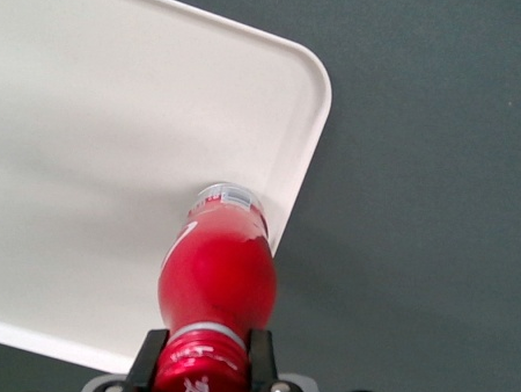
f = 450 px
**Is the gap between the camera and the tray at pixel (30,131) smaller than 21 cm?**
no

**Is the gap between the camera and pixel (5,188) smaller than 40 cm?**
yes

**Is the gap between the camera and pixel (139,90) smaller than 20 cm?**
no

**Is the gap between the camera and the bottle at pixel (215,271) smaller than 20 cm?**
yes

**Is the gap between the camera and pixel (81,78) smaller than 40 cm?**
yes

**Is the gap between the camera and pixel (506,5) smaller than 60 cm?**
yes

